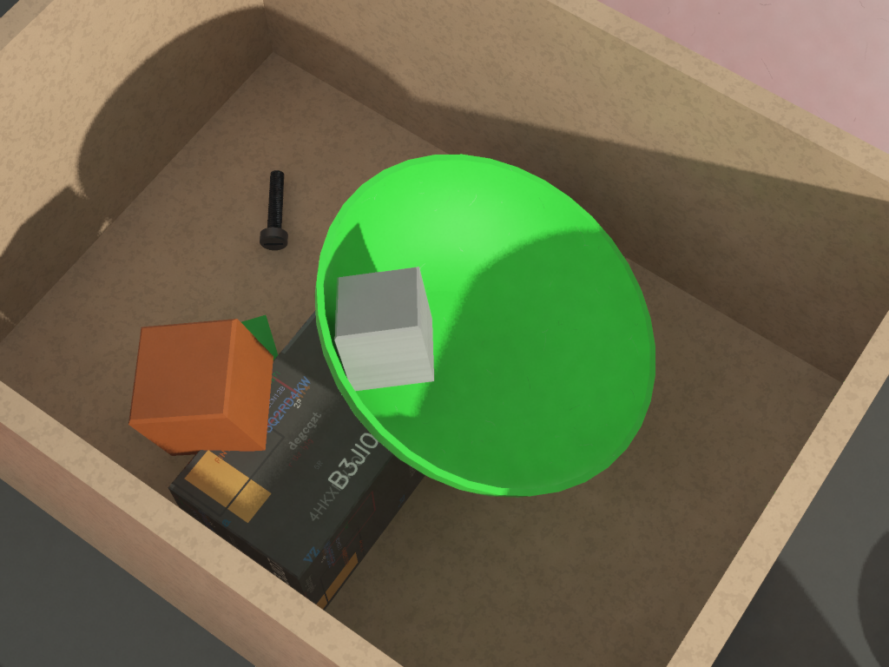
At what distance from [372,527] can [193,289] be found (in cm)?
17.5

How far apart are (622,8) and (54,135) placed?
0.89 metres

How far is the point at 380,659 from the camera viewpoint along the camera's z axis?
18.46 inches

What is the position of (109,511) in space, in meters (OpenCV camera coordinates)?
(-0.129, 0.068, 0.519)

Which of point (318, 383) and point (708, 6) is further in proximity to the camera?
point (708, 6)

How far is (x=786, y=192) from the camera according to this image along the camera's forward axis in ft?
1.97

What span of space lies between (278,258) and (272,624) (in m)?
0.28

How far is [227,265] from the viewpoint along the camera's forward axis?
731 millimetres

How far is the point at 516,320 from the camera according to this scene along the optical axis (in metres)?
0.63

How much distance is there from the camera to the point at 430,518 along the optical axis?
2.185ft

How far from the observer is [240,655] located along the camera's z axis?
2.099ft

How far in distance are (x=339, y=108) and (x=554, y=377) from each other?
0.24m

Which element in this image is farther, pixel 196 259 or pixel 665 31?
pixel 665 31

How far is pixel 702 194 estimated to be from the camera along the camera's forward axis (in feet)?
2.10

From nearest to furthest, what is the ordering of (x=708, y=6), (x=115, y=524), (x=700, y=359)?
(x=115, y=524)
(x=700, y=359)
(x=708, y=6)

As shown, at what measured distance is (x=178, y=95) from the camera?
73.1 centimetres

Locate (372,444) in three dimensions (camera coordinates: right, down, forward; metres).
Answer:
(-0.032, 0.049, 0.603)
